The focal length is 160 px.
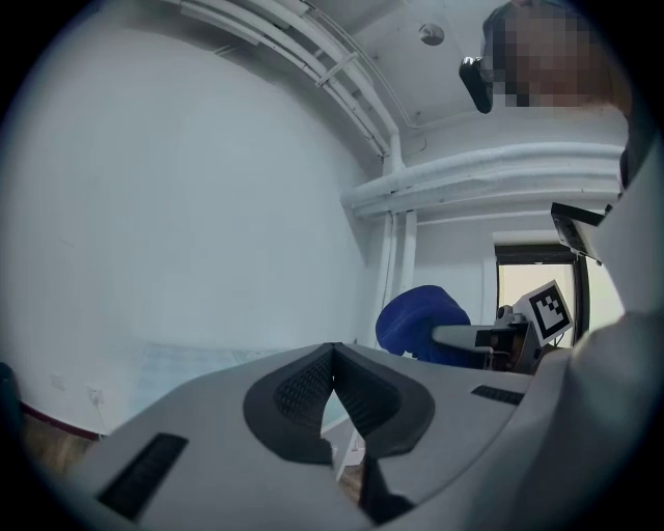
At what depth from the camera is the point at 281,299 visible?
0.93m

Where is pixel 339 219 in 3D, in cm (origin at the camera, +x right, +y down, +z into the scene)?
(6.5, -41.1, 132.0)

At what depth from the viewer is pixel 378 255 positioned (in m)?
1.55

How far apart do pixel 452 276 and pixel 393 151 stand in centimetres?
111.3

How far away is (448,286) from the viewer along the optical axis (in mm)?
1052

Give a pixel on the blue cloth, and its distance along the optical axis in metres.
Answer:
[420, 322], 0.181 metres

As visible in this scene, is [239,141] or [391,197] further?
[391,197]

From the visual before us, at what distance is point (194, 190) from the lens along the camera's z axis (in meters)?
0.56

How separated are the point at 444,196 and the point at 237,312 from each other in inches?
59.35

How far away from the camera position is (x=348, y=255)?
1.39m

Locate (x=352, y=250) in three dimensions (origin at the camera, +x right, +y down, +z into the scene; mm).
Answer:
(186, -152, 1443)

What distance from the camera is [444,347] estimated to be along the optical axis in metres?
0.16

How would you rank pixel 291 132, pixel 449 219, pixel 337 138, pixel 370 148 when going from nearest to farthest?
1. pixel 291 132
2. pixel 449 219
3. pixel 337 138
4. pixel 370 148

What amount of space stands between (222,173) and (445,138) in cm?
199.9

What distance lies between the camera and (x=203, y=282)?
622 mm

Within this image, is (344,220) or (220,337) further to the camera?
(344,220)

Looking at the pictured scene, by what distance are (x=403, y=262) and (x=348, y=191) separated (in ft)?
2.50

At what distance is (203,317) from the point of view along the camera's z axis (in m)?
0.61
